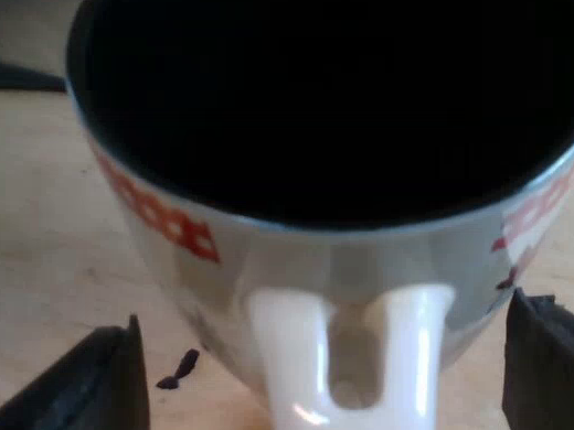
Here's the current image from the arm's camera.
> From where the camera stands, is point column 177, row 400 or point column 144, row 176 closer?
point column 144, row 176
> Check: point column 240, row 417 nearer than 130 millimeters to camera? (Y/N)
N
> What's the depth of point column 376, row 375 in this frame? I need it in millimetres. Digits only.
86
